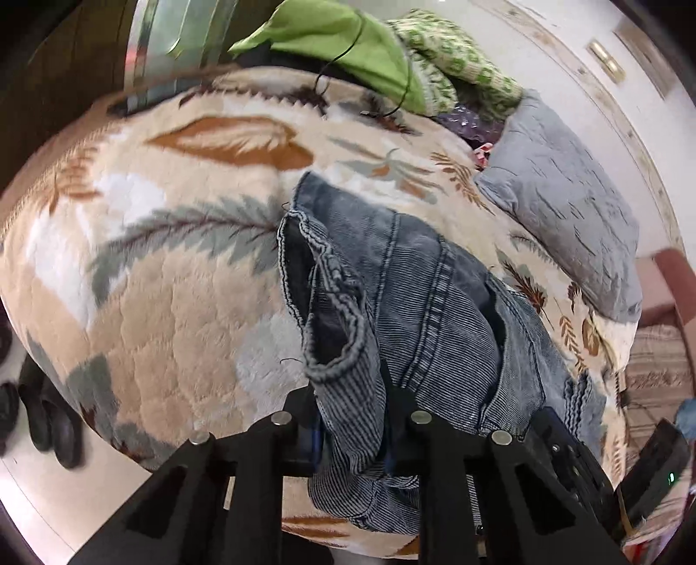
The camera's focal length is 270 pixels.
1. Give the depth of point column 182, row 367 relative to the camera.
~11.5 cm.
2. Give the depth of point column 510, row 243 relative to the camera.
~38.4 cm.
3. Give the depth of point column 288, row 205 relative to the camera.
~18.8 cm.
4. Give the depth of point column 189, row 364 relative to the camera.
~11.7 cm.
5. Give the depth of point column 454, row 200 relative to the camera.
~33.7 cm.
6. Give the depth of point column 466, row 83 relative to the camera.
~47.9 cm.
